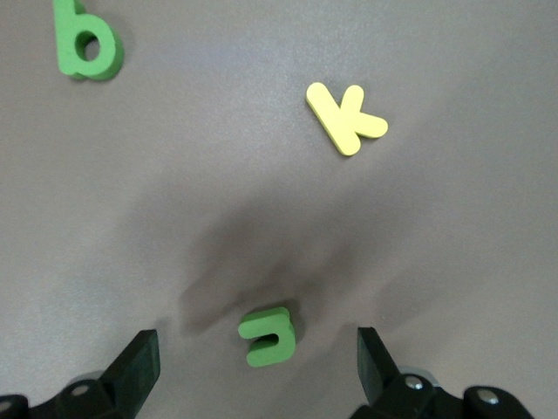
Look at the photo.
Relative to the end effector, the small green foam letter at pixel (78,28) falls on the left.
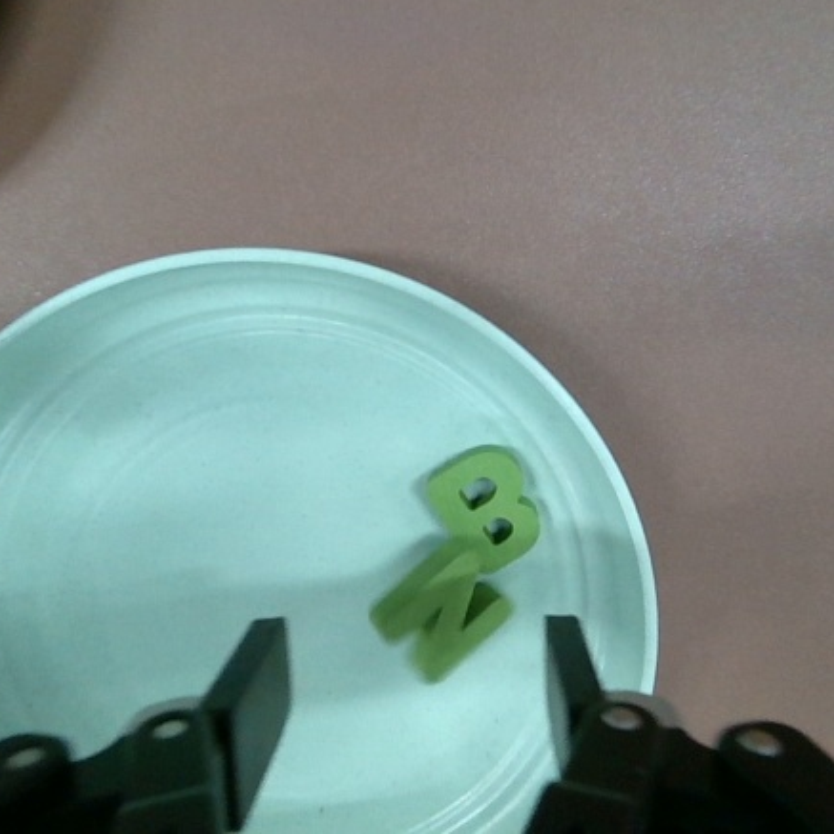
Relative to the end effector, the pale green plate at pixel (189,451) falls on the left.
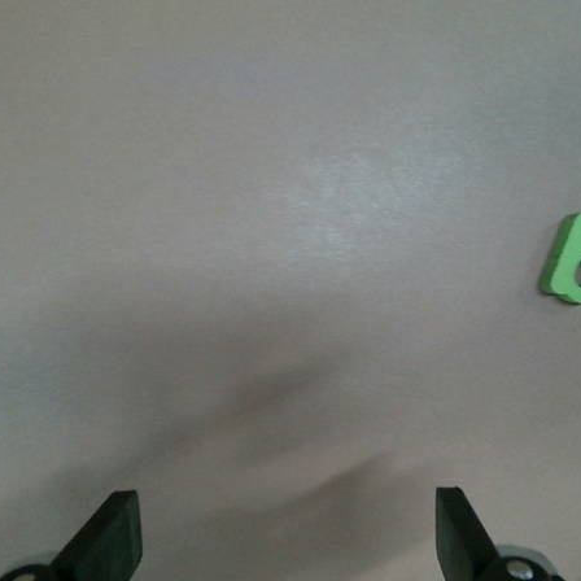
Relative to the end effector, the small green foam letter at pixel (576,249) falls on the right.
